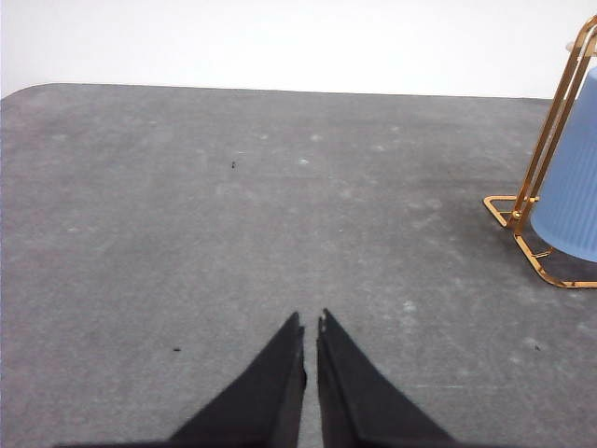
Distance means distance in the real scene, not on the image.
1. Based on this photo, what's the distance between pixel (153, 17) and pixel (326, 287)?
54.3 centimetres
2. Checking: how far is pixel (153, 17) from my camera right now?
63.5 centimetres
3. Estimate depth: pixel (421, 145).
53.1 centimetres
4. I need the actual distance from pixel (412, 38) to pixel (421, 145), not the on-screen one.
23.8 centimetres
5. Pixel (412, 38) is how far from the camera?
66.9 centimetres
6. I'm trying to figure out if pixel (168, 181) or pixel (349, 64) is closer to the camera. Which?
pixel (168, 181)
7. Depth reading at pixel (518, 231)?
36.1 centimetres
8. Say whether pixel (326, 287) is located less than 20 centimetres from the camera that shot this.
no
